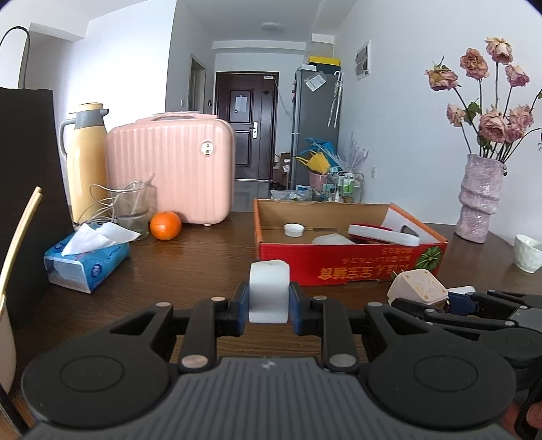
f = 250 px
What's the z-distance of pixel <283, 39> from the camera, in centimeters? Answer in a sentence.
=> Pixel <283, 39> lies at roughly 349.4 centimeters from the camera.
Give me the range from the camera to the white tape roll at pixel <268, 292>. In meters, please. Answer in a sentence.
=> The white tape roll at pixel <268, 292> sits 0.137 meters from the camera.
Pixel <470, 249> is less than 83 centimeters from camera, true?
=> Yes
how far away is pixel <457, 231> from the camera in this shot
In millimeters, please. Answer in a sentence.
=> Looking through the camera, pixel <457, 231> is about 592 millimeters away.
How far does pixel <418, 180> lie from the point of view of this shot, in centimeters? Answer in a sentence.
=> From the viewpoint of this photo, pixel <418, 180> is 121.7 centimeters away.
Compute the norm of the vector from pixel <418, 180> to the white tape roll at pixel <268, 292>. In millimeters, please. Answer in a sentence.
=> A string stretched from pixel <418, 180> to the white tape roll at pixel <268, 292> would measure 1390 millimeters.
